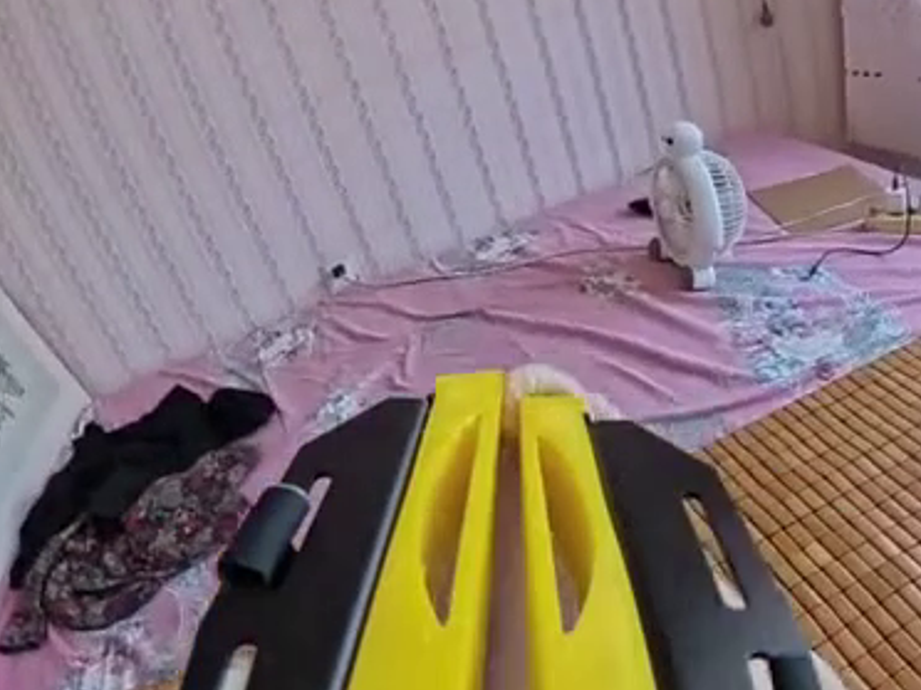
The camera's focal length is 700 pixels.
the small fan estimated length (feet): 1.2
